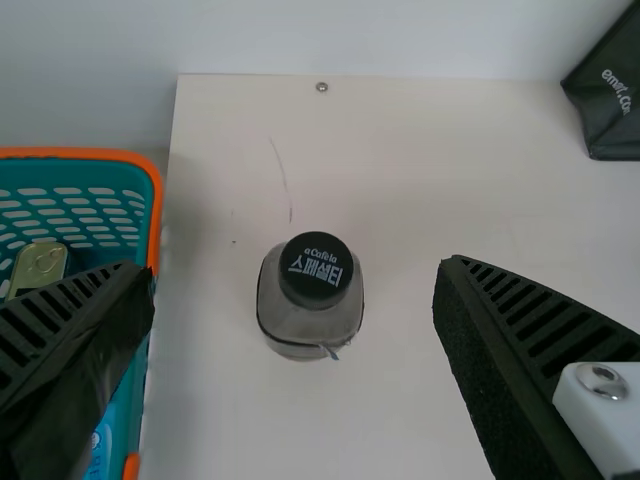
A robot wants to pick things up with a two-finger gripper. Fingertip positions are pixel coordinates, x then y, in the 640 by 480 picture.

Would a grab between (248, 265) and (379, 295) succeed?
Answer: Yes

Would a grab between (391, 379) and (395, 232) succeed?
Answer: No

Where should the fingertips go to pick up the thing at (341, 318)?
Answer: [[298, 367], [332, 221]]

